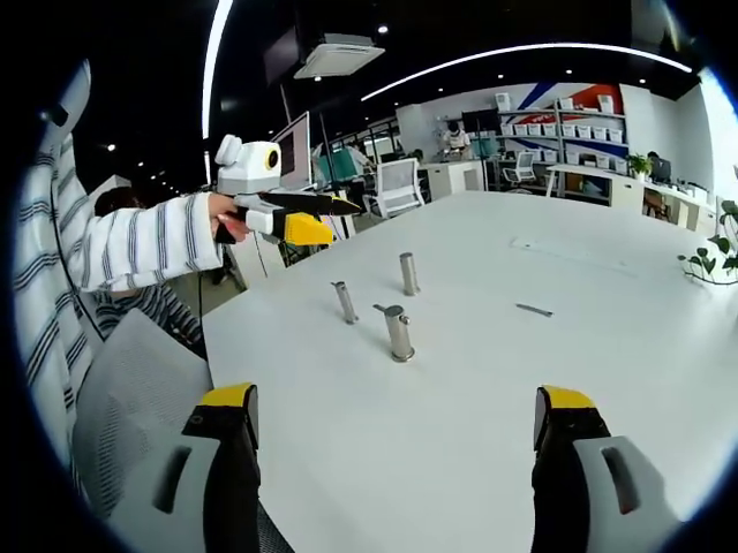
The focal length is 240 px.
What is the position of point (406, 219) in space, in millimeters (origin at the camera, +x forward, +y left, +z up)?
(782, -69, 205)

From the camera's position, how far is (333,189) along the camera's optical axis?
1837 mm

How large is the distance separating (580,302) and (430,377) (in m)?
0.242

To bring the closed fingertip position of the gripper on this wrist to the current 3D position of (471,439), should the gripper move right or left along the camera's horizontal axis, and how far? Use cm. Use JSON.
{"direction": "right", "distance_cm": 6.7}

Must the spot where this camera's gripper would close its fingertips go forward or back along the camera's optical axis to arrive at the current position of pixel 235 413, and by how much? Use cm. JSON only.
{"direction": "back", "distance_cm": 5.2}

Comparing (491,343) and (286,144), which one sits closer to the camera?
(491,343)

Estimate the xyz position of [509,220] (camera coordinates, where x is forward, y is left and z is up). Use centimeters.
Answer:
(60.9, -34.6, 17.2)

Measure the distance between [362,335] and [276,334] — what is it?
5.72 inches

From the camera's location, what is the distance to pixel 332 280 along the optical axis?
1.578ft

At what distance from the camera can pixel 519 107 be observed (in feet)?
11.691

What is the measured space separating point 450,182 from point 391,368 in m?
3.401

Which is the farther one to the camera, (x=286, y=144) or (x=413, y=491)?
(x=286, y=144)

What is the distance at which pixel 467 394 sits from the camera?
205 millimetres

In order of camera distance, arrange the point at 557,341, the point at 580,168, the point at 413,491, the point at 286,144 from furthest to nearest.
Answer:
the point at 580,168, the point at 286,144, the point at 557,341, the point at 413,491

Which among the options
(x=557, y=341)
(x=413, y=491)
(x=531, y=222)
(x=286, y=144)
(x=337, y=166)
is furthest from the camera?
(x=337, y=166)

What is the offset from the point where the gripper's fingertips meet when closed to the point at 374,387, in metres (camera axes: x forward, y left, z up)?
(0.110, 0.015, -0.047)

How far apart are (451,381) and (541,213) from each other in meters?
0.659

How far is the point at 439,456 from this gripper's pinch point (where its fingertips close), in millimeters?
92

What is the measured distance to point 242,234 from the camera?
0.268 m

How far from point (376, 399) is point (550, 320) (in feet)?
0.754

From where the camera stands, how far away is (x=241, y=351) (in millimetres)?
322

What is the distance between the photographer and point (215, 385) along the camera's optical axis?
261 millimetres

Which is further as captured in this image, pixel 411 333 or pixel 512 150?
pixel 512 150

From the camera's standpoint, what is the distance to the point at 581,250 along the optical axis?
1.262 feet

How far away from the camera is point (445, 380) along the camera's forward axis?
8.88 inches

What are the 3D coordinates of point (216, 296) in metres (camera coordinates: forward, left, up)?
(2.567, 2.142, -0.185)

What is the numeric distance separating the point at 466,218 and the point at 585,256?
385mm
